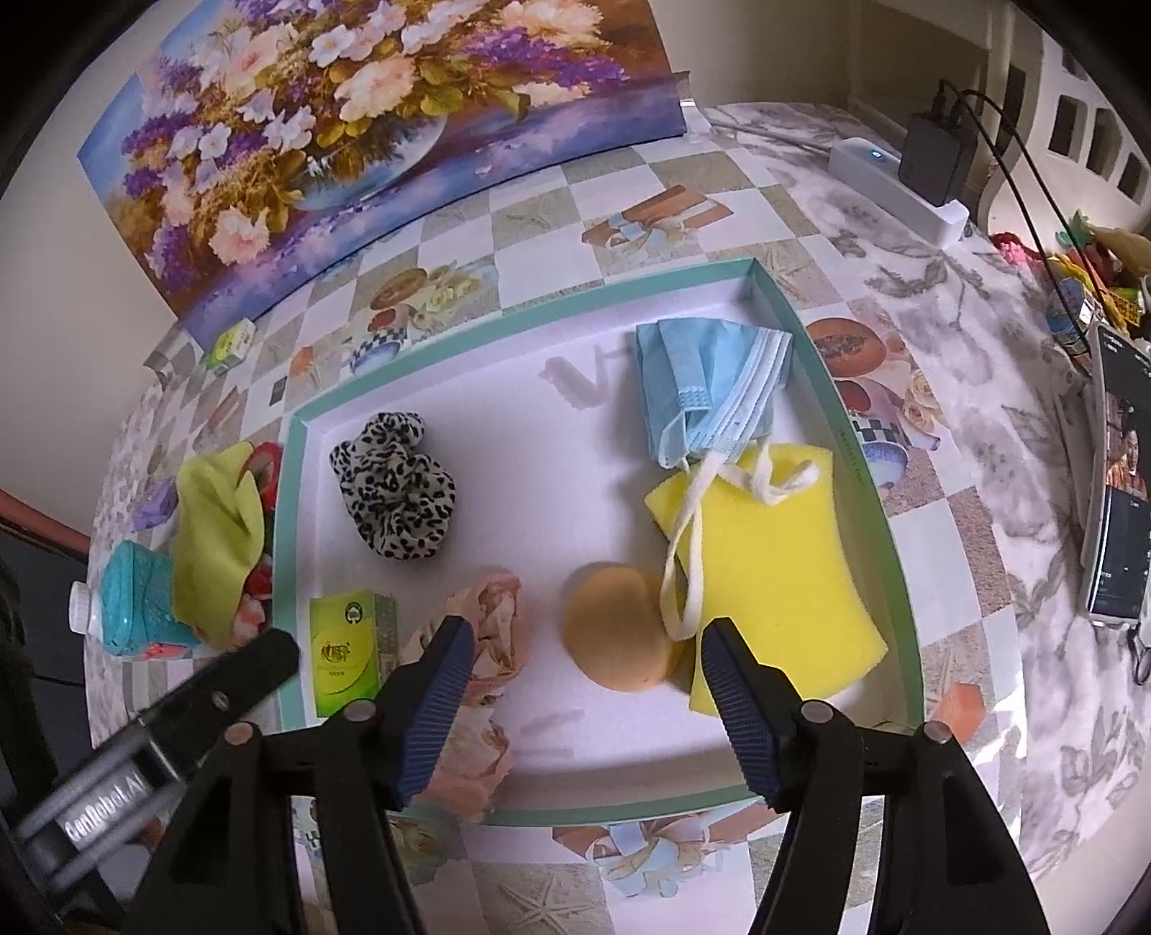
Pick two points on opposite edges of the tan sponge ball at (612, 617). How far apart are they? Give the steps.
Actual span ≈ 5.2 cm
Edges: (594, 572), (643, 690)
Span in pixels = √((643 - 594)² + (690 - 572)²) = 128 px
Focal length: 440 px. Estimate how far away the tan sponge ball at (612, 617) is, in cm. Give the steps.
Distance = focal length × actual span / span in pixels = 440 × 5.2 / 128 = 17.9 cm
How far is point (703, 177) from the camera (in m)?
0.259
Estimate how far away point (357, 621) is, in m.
0.187
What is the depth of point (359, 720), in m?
0.069
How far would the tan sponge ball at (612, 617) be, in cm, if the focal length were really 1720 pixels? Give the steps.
Distance = focal length × actual span / span in pixels = 1720 × 5.2 / 128 = 69.9 cm
